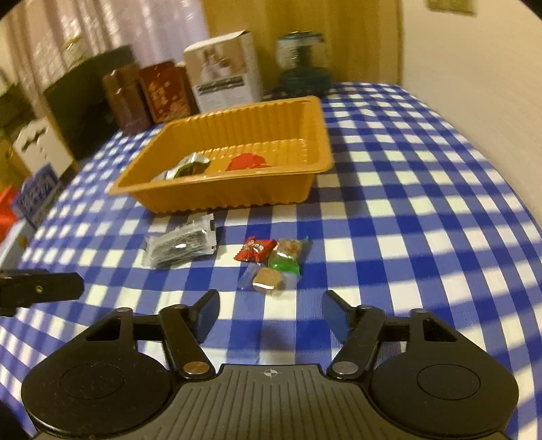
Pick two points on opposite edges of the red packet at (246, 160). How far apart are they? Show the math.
True size: about 4.6 cm
Edges: (229, 162), (265, 159)
Size in the image = sqrt((265 - 229)^2 + (162 - 159)^2) = 36 px
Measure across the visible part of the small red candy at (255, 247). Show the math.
True size: about 2.2 cm
Edges: (253, 262), (257, 239)
Size in the image = sqrt((257 - 253)^2 + (262 - 239)^2) = 23 px
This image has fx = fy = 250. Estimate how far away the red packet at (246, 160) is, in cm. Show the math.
Distance = focal length * true size / size in the image = 250 * 4.6 / 36 = 31.9 cm
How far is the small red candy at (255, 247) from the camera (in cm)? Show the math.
Distance = focal length * true size / size in the image = 250 * 2.2 / 23 = 23.9 cm
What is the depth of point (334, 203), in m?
0.28
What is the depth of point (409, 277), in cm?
20.3
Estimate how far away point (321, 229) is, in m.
0.26
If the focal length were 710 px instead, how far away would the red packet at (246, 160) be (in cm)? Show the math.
Distance = focal length * true size / size in the image = 710 * 4.6 / 36 = 90.7 cm
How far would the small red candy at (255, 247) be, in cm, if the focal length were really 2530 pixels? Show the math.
Distance = focal length * true size / size in the image = 2530 * 2.2 / 23 = 242.0 cm
